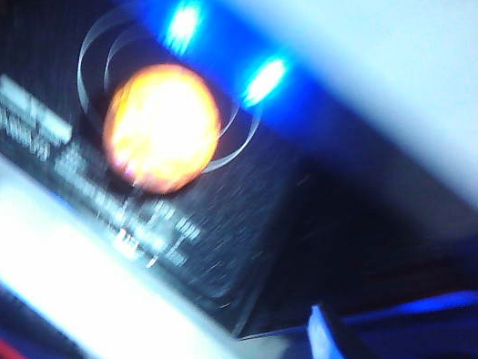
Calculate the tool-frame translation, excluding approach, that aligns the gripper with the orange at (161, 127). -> left: 12 millimetres; down: 36 millimetres
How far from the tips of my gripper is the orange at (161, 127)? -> 160 millimetres
